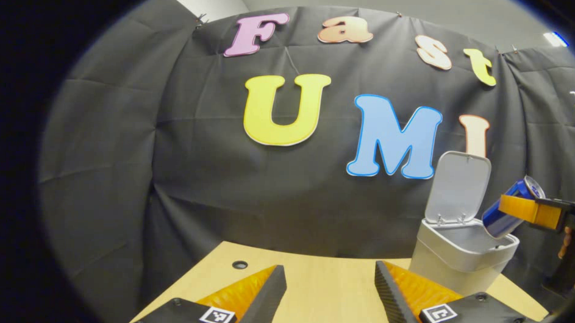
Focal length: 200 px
- the desktop seen at (x=328, y=309) depth (from camera) (centimeters): 39.5
- pixel (x=302, y=110) depth (centimeters): 68.1
- Euclidean distance pixel (x=405, y=116) to the desktop seen at (x=328, y=309) (centimeters): 78.6
- farther-by pixel (x=313, y=227) vs pixel (x=265, y=310) (centimeters): 63.5
- pixel (x=302, y=110) to pixel (x=449, y=74) dist (centimeters): 66.3
